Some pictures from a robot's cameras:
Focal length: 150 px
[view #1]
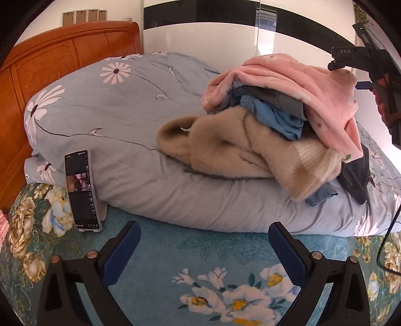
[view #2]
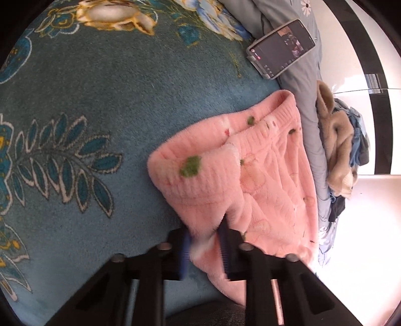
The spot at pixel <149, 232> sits 112 mm from the camera.
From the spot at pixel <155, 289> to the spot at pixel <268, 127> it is 199 mm.
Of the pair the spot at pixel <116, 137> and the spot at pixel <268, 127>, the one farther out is the spot at pixel <268, 127>.
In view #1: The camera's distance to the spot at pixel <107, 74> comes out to 415 mm.
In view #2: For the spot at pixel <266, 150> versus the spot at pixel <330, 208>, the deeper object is the spot at pixel <330, 208>.
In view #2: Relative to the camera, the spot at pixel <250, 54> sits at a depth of 194 mm.
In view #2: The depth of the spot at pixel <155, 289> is 48 mm.
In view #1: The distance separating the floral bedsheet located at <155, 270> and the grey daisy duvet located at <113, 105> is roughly 493 mm.
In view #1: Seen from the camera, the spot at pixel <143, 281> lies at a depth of 198 mm.
